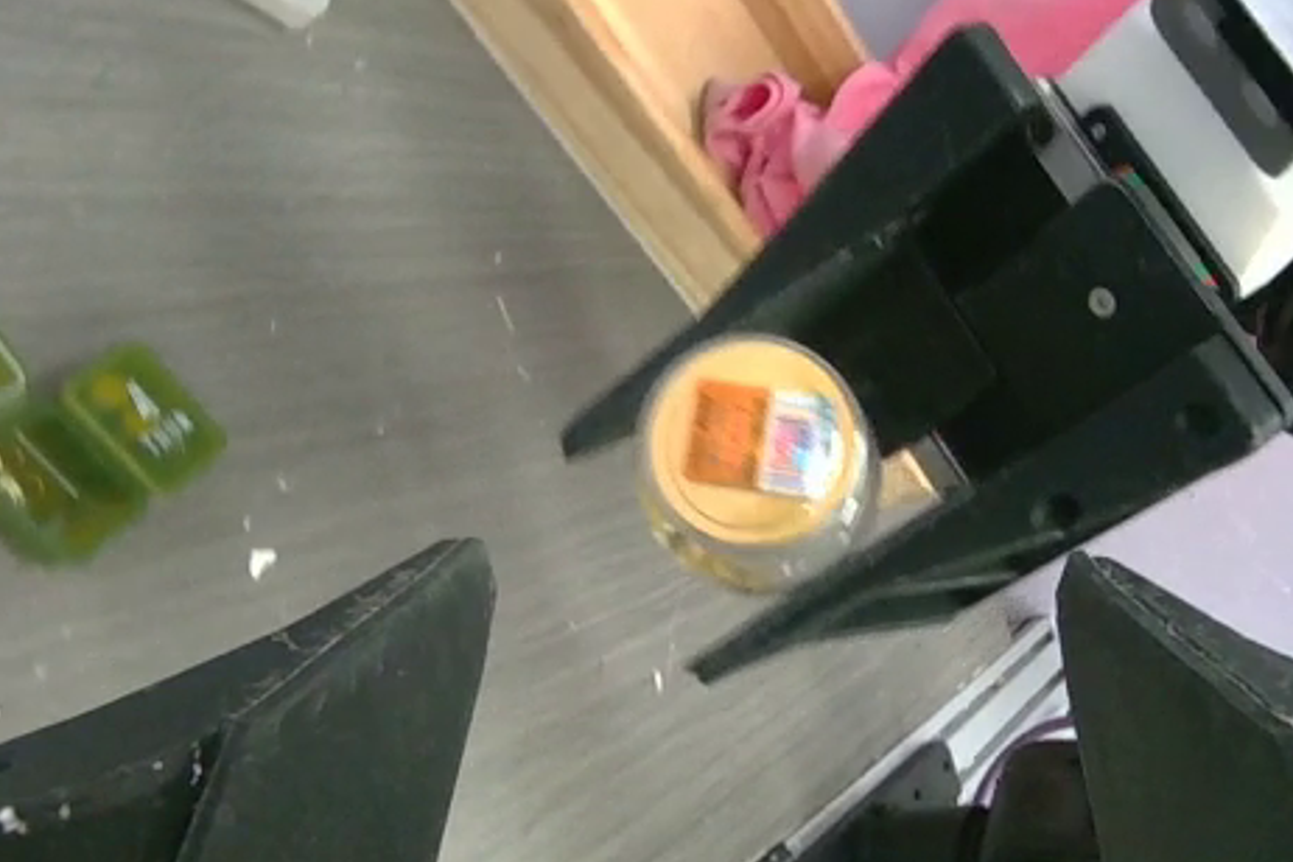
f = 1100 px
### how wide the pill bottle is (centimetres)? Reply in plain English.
Edge to edge, the pill bottle spans 4 cm.

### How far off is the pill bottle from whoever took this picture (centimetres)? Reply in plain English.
In camera coordinates, the pill bottle has a depth of 19 cm.

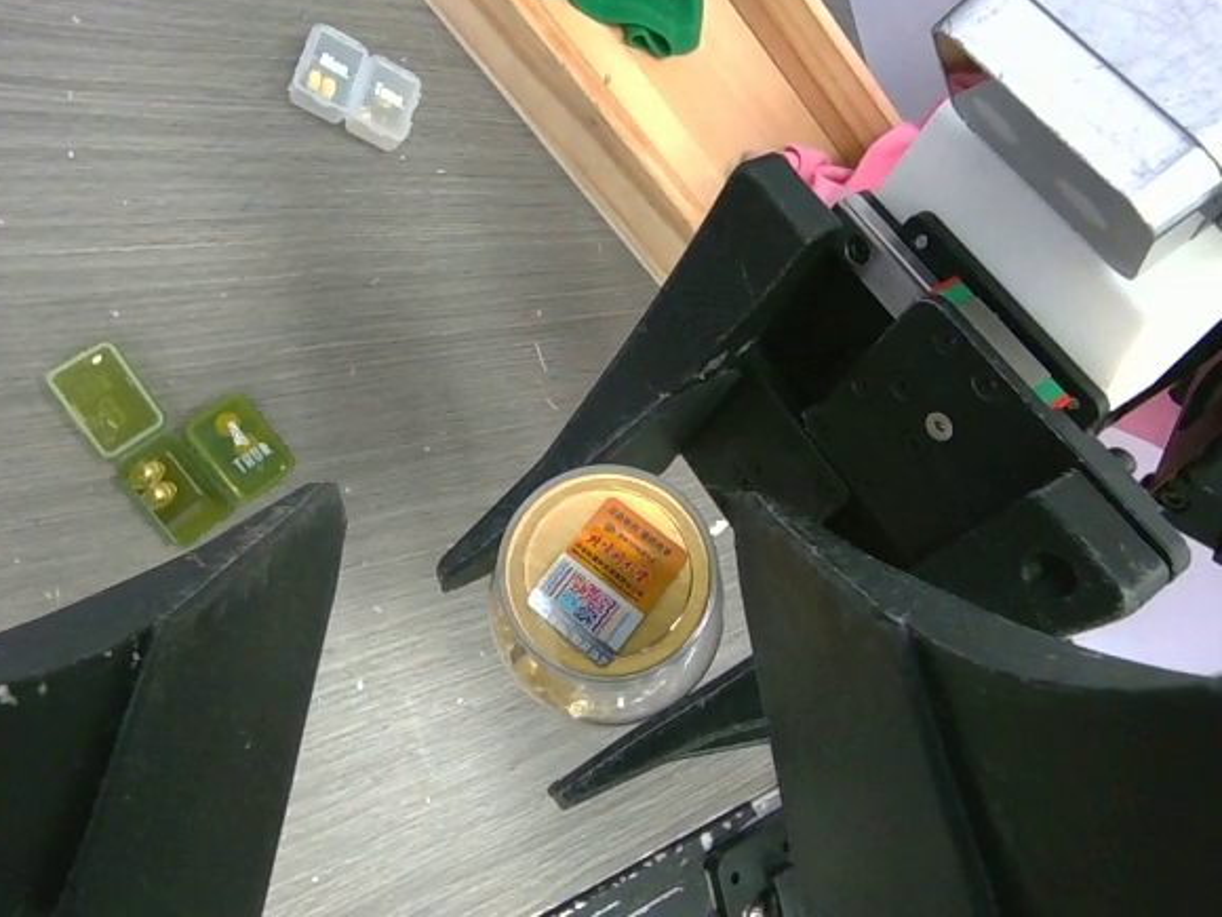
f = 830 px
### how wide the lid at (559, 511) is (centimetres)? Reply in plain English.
Edge to edge, the lid at (559, 511) spans 4 cm.

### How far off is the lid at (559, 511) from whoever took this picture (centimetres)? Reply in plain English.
In camera coordinates, the lid at (559, 511) has a depth of 15 cm.

